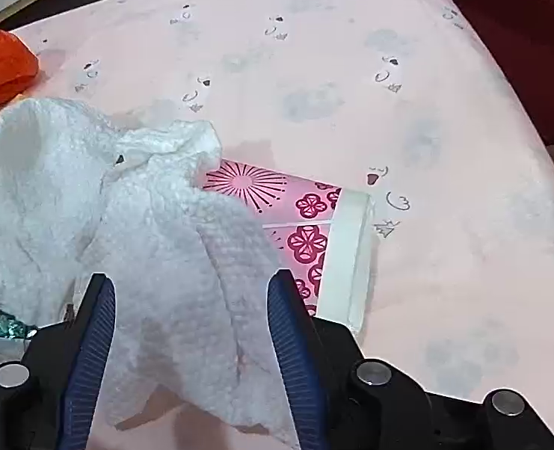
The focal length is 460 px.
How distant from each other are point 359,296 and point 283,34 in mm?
208

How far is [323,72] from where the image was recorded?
27.4 centimetres

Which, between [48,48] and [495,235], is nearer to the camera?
[495,235]

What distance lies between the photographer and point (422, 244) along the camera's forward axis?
0.197m

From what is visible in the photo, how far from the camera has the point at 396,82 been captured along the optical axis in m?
0.257

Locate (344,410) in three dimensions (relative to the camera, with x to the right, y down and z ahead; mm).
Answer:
(13, 33, 79)

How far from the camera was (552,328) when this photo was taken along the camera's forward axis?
6.39 inches

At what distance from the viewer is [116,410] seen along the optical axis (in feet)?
0.527

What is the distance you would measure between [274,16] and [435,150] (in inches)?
6.74

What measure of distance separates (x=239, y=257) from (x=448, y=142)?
0.136m

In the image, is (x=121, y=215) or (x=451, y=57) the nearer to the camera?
(x=121, y=215)

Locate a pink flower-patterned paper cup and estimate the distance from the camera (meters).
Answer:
(315,223), 0.168 meters

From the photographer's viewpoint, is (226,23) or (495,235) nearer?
(495,235)

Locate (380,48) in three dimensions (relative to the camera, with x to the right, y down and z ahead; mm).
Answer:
(69, -109, 277)

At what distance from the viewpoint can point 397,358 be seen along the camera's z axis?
0.562ft

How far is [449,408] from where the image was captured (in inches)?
3.26

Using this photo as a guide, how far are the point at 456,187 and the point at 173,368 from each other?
0.149m

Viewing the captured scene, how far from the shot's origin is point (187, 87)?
0.288 m
